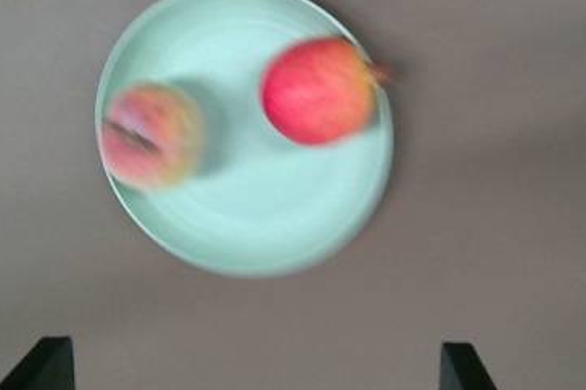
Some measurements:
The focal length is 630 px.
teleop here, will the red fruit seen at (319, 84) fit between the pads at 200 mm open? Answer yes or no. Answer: Yes.
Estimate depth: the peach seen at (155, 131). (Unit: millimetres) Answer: 443 mm.
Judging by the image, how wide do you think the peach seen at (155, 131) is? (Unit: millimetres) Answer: 74 mm.
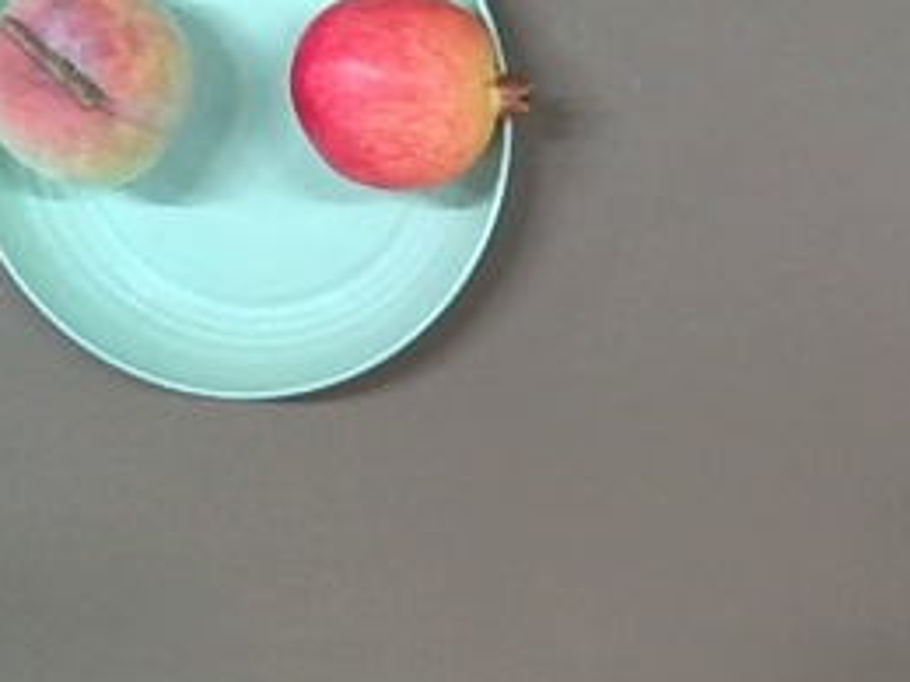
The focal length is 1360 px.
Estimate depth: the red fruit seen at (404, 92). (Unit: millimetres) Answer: 491 mm.
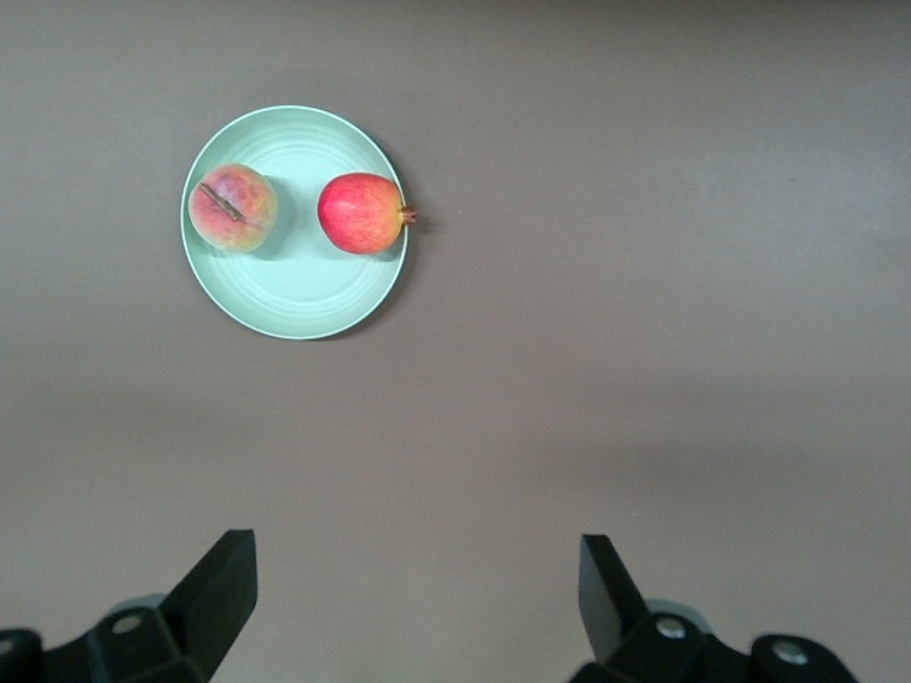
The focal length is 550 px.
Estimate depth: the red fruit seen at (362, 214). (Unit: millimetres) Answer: 489 mm.
